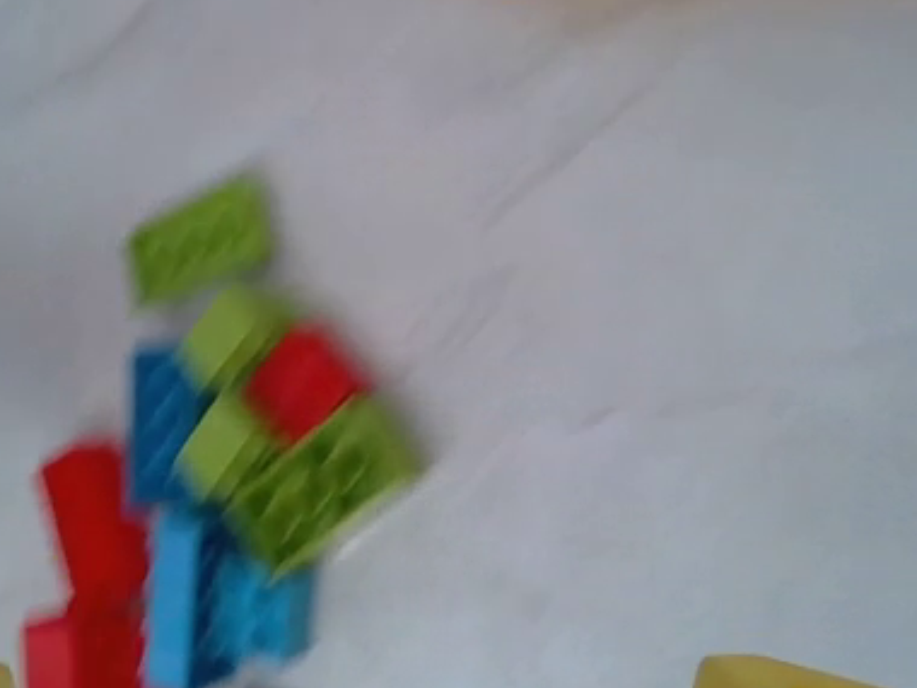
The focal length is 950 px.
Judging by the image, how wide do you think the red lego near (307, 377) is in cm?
A gripper closing on the red lego near (307, 377) needs an opening of about 3.6 cm.

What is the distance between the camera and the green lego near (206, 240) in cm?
The camera is separated from the green lego near (206, 240) by 36.2 cm.

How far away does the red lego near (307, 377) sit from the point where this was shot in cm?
In this image, the depth of the red lego near (307, 377) is roughly 32.6 cm.

